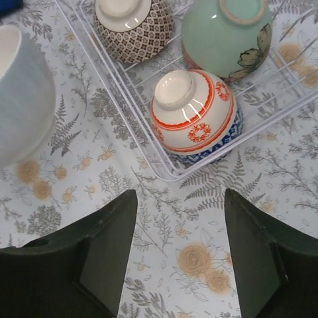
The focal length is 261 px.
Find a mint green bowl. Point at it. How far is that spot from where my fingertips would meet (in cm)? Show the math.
Where the fingertips would meet: pixel (179, 195), depth ≈ 14.9 cm
Mint green bowl: pixel (225, 34), depth ≈ 29.0 cm
Forward = object depth − fingertip depth = 29.0 − 14.9 = 14.1 cm
Right of the fingertips ≈ 5.0 cm
Down from the fingertips ≈ -16.2 cm
Total distance = √(forward² + right² + down²) = √(14.1² + 5.0² + (-16.2)²) = 22.1 cm
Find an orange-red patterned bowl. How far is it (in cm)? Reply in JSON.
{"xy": [192, 116], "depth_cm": 28.6}
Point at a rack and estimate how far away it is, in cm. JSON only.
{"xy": [136, 142], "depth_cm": 36.9}
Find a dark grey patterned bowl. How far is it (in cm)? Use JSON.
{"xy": [133, 26], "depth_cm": 32.7}
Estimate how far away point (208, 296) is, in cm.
35.0
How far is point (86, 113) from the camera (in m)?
0.401
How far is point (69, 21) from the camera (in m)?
0.398
